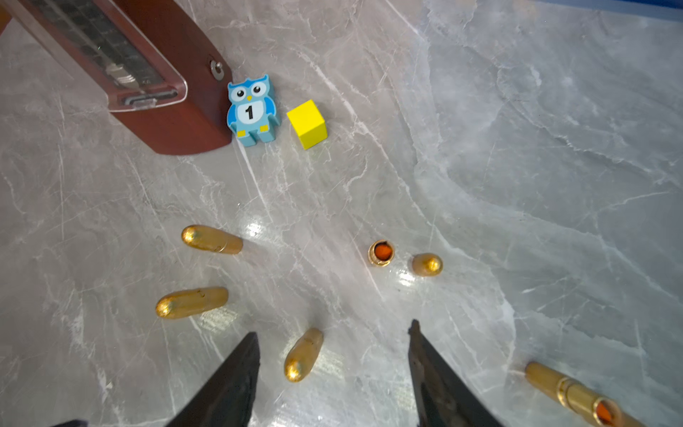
Exercise: find the lateral displacement from the fingertips to the owl block at pixel (252, 113). No need to be exact. -> Left by 9cm.
Along the approach direction, how far is the owl block at pixel (252, 113) past the fingertips? No need to be exact. -> 21cm.
Up or down in the image to point at the owl block at pixel (252, 113)? -> Up.
